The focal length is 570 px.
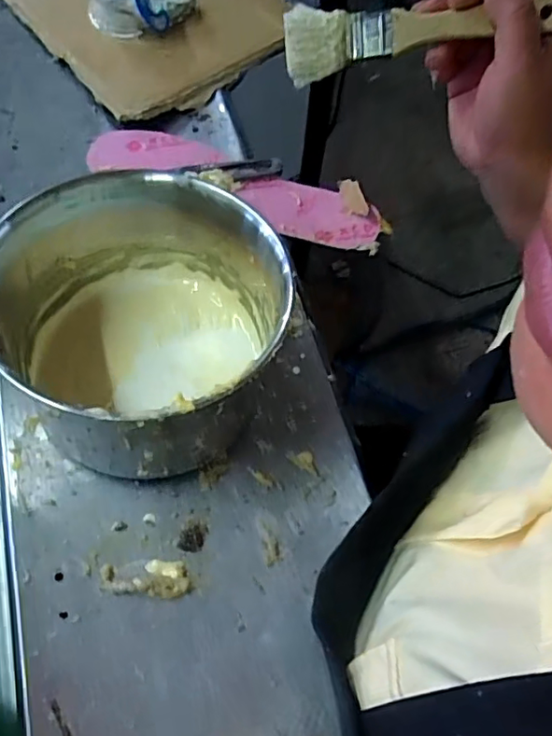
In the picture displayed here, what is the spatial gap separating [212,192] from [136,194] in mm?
52

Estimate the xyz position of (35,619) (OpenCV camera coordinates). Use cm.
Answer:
(-13.7, 14.4, 31.5)

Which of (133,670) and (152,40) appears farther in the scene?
(152,40)

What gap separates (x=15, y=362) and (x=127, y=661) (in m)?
0.202

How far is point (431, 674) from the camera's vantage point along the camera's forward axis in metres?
0.201

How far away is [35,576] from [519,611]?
0.265 m

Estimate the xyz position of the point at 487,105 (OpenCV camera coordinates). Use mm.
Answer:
(129, -160, 361)

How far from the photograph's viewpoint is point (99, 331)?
0.434 metres

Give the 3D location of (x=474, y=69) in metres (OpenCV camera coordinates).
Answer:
(0.128, -0.192, 0.381)

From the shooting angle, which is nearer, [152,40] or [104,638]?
[104,638]

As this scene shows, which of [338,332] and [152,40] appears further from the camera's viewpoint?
[338,332]

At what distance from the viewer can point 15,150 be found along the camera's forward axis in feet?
1.679

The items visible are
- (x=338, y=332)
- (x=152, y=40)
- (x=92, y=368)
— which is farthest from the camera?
(x=338, y=332)

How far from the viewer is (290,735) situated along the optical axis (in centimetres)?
31.2

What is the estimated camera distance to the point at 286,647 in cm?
33.6

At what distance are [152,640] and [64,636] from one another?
0.049 meters

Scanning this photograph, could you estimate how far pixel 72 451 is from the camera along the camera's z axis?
37.3 centimetres

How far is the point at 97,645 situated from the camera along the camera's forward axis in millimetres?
317

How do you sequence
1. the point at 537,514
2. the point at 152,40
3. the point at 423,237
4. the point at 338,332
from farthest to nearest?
1. the point at 423,237
2. the point at 338,332
3. the point at 152,40
4. the point at 537,514

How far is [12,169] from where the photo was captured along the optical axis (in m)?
0.501

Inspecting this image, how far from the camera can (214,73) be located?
0.561 meters

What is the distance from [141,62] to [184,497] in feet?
1.416

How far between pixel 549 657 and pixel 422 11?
0.340m
